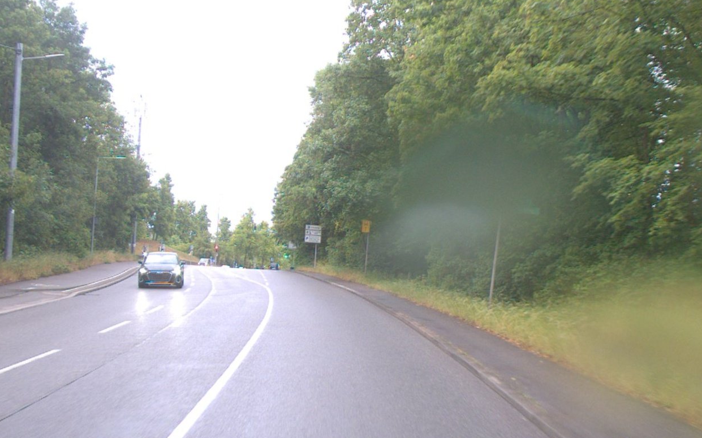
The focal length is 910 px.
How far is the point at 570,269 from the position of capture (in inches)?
899

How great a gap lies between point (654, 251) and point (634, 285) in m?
1.81

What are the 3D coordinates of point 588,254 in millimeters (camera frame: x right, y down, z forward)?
(6165, 862, 23526)

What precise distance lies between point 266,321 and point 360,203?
91.0 feet

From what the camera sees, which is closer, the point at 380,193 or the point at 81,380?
the point at 81,380

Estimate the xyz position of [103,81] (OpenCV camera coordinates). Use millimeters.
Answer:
(-14637, -7736, 54797)

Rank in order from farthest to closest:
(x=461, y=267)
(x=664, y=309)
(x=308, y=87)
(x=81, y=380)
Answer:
(x=308, y=87) → (x=461, y=267) → (x=664, y=309) → (x=81, y=380)

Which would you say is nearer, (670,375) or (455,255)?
(670,375)

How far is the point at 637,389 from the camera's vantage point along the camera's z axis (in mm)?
9975

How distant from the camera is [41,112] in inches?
2255

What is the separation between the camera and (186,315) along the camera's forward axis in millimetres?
22516

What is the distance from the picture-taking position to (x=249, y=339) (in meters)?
16.6

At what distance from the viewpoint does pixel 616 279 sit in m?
22.0

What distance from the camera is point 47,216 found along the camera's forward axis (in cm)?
4394

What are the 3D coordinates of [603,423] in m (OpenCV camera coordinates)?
(2.24, 1.74, 8.01)

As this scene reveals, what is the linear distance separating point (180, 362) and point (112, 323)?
7.27 m

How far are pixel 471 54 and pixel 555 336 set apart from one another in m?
13.1

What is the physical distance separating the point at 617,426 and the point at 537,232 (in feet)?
59.0

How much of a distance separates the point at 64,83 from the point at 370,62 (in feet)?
53.6

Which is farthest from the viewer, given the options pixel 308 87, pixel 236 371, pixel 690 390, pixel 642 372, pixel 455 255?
pixel 308 87

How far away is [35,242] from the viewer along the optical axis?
162 feet

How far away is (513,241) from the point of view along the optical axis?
82.8 ft
